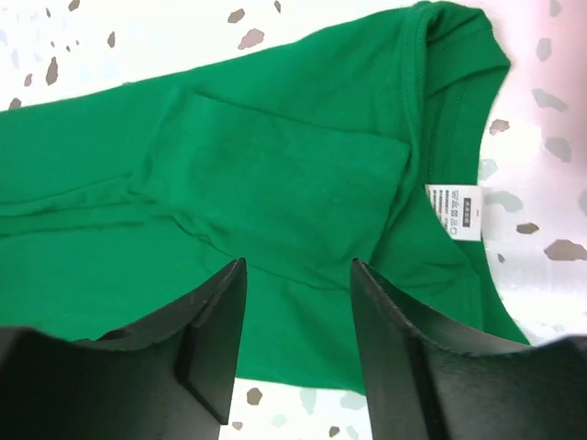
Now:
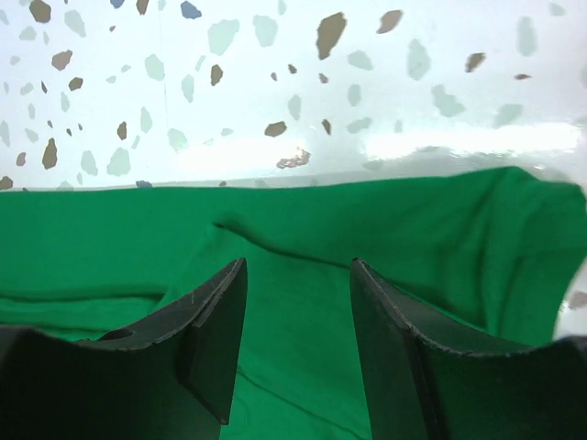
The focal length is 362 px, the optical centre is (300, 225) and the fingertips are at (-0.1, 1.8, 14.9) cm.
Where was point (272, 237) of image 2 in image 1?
[228, 94]
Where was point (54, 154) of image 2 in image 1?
[55, 71]
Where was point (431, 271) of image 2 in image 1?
[365, 109]
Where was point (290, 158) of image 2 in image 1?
[248, 39]
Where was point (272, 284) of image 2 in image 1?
[229, 137]
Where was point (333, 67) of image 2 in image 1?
out of view
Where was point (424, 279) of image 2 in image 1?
[359, 118]
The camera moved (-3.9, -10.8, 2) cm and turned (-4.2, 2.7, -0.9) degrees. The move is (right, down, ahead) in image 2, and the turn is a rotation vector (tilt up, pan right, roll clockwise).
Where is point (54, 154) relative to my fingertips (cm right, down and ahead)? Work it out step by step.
Match in image 1: (55, 71)
Lens distortion: small
With the camera's turn undone = (55, 71) rotated by (4.2, -2.7, 0.9) degrees = (23, 28)
Parallax in y = 28 - 154 = -126 px
Pixels from centre = 28 - 225 = -197 px
Depth = (focal length * move down - pixels from centre * move ahead) / parallax = (362 * (-10.8) - (-197) * 2) / (-126) = (-3909.6 - (-394)) / (-126) = -3515.6 / (-126) = 27.9 cm
Right of the camera ~ -19.3 cm
Down from the camera ~ -5.6 cm
Offset = (right, down, depth) - fingertips = (-19.3, -5.6, 27.9) - (-0.1, 1.8, 14.9) = (-19.2, -7.4, 13.0) cm
Between the fingers? no
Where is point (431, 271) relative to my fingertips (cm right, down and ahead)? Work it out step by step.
Match in image 1: (365, 109)
Lens distortion: small
With the camera's turn undone = (365, 109) rotated by (4.2, -2.7, 0.9) degrees = (351, 81)
Parallax in y = 81 - 271 = -190 px
Pixels from centre = 81 - 225 = -144 px
Depth = (focal length * move down - pixels from centre * move ahead) / parallax = (362 * (-10.8) - (-144) * 2) / (-190) = (-3909.6 - (-288)) / (-190) = -3621.6 / (-190) = 19.1 cm
Right of the camera = (x - centre x) * depth / focal length = (431 - 300) * 19.1 / 362 = 6.9 cm
Down from the camera = (y - centre y) * depth / focal length = (271 - 225) * 19.1 / 362 = 2.4 cm
Offset = (right, down, depth) - fingertips = (6.9, 2.4, 19.1) - (-0.1, 1.8, 14.9) = (7.0, 0.6, 4.2) cm
Between the fingers? no
